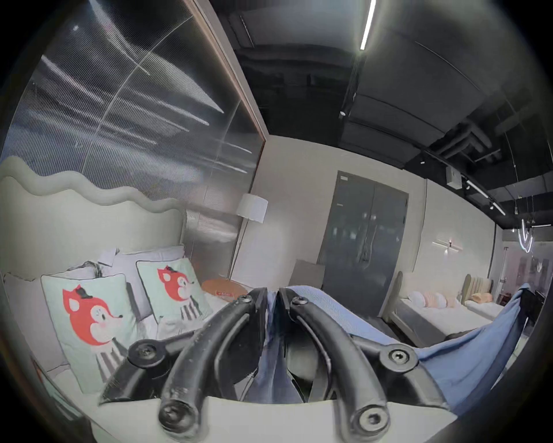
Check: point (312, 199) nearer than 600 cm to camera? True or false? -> True.
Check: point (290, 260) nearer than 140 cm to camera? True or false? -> False.
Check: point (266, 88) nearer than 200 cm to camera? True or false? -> False.
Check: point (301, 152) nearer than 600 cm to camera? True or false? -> True.
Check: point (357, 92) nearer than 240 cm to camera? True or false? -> True.
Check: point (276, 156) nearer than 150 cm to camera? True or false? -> False.
